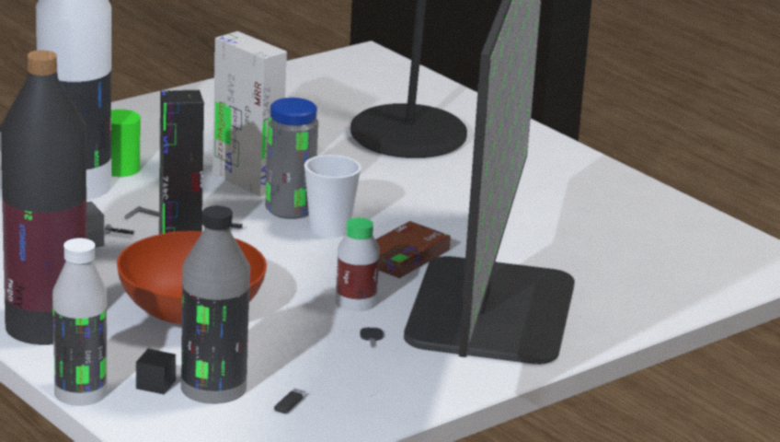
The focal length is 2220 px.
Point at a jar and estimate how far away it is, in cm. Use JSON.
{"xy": [290, 156], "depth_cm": 262.7}
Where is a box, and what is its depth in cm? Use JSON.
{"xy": [245, 107], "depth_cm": 269.6}
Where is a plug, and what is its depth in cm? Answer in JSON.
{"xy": [290, 401], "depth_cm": 226.0}
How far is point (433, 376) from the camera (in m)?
2.337
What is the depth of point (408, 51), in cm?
458.8
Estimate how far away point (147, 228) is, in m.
2.625
